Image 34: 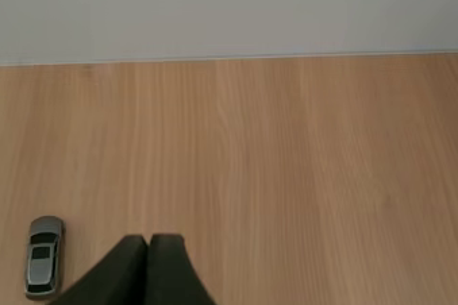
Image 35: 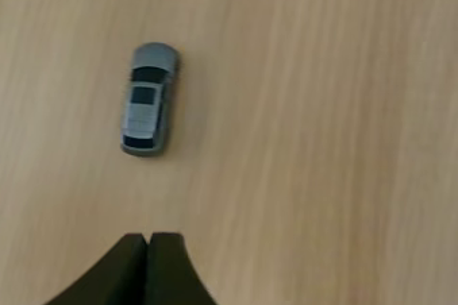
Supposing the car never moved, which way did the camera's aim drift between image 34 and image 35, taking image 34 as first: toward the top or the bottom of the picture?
The bottom.
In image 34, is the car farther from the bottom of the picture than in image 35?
No.
